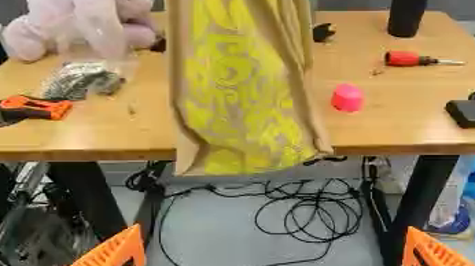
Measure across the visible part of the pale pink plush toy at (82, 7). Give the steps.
Actual size ≈ 24.3 cm
Edge pixels: (27, 8), (151, 6)
Size in pixels = √((151 - 27)² + (8 - 6)²) = 124 px
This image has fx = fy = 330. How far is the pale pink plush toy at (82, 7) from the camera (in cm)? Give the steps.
Distance = focal length × actual size / size in pixels = 330 × 24.3 / 124 = 64.7 cm
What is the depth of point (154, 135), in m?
0.50
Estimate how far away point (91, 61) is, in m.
0.66
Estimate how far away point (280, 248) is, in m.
1.19
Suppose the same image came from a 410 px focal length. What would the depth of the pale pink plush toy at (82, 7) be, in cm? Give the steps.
Distance = focal length × actual size / size in pixels = 410 × 24.3 / 124 = 80.3 cm
